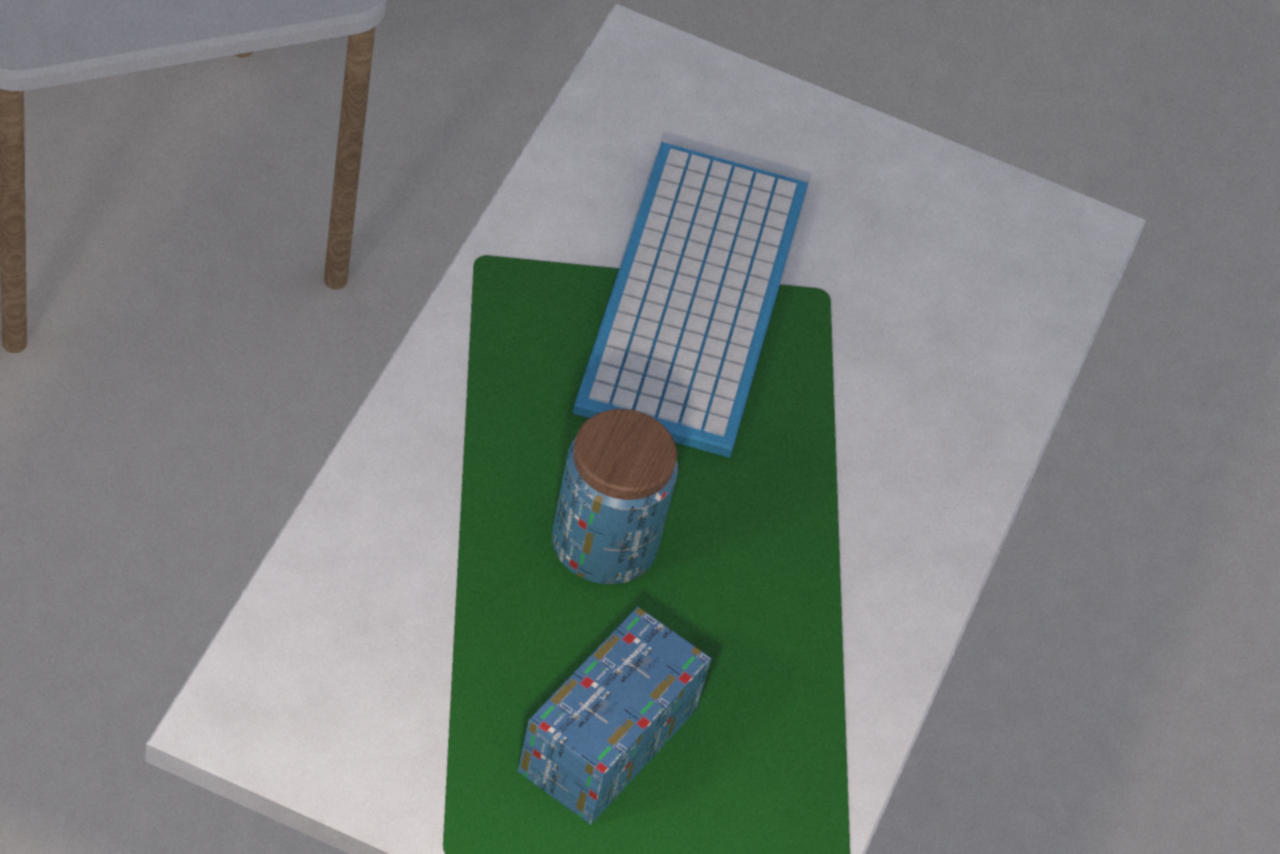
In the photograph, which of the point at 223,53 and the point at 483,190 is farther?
the point at 483,190

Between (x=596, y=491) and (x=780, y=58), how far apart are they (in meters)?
1.792

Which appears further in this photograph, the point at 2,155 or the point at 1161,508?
the point at 1161,508

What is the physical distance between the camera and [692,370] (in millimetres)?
2598

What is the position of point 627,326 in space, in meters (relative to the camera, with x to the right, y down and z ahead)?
(-0.010, -0.081, 2.613)

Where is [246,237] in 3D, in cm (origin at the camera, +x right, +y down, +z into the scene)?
(-46.2, -22.3, 379.3)

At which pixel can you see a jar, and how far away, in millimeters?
[615,496], 2386 millimeters

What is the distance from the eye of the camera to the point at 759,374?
8.609 feet

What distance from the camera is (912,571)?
8.291 ft

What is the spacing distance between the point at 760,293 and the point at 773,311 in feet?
0.073

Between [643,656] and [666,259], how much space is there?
43.4 centimetres

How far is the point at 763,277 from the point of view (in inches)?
104.98

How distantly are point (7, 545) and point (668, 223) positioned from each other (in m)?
1.104

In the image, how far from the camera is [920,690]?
246.0 centimetres

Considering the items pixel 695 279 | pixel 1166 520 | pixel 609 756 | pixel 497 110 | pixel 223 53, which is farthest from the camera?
pixel 497 110

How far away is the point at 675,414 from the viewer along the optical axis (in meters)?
2.565

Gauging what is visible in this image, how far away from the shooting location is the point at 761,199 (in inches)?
106.98

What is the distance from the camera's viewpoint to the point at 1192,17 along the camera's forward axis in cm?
425.0
